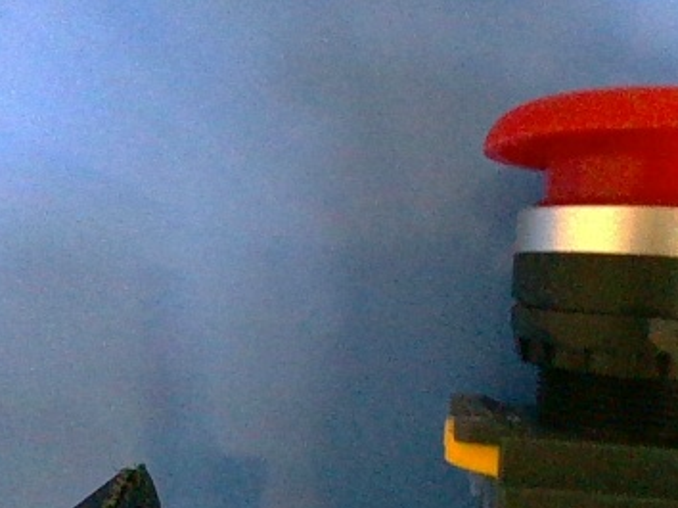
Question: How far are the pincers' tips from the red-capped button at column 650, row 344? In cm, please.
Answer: 3.5

